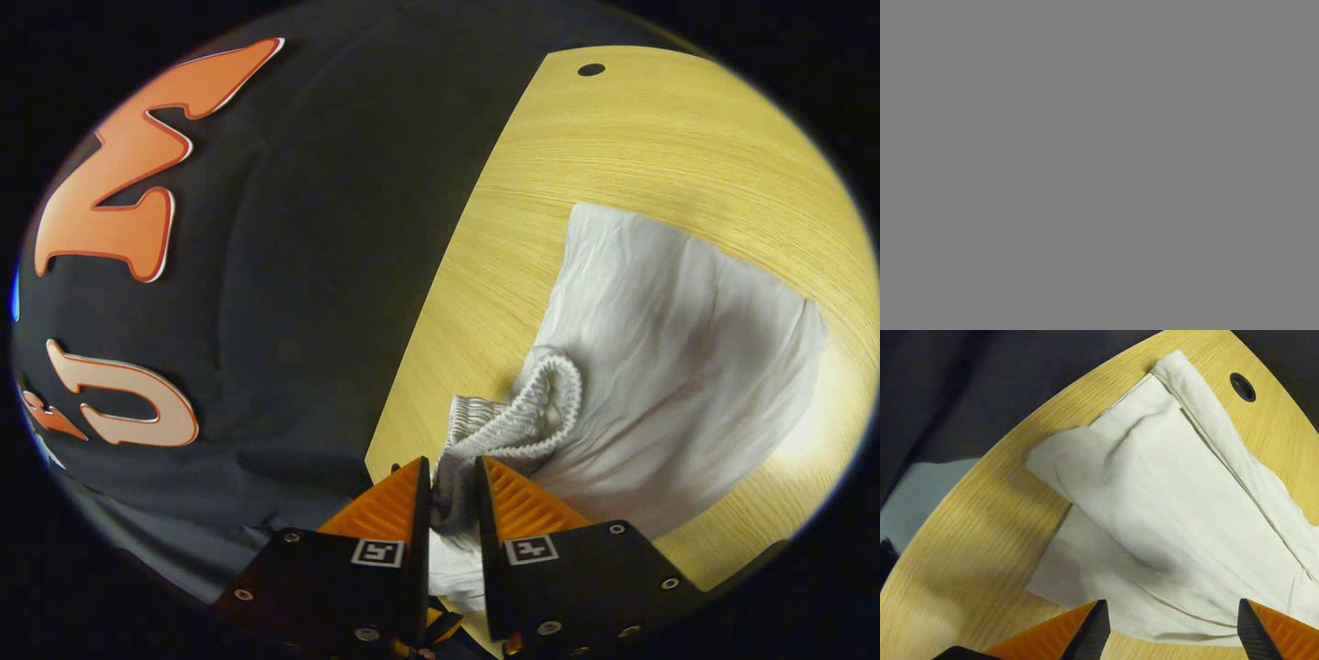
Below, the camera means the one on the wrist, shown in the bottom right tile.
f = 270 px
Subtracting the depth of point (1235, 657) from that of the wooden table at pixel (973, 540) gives -4.3 cm.
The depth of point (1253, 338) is 34.3 cm.
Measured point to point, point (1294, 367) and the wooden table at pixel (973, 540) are 53.7 cm apart.
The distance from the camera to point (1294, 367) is 33.6 cm.
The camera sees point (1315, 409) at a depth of 37.0 cm.
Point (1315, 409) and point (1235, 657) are 50.3 cm apart.
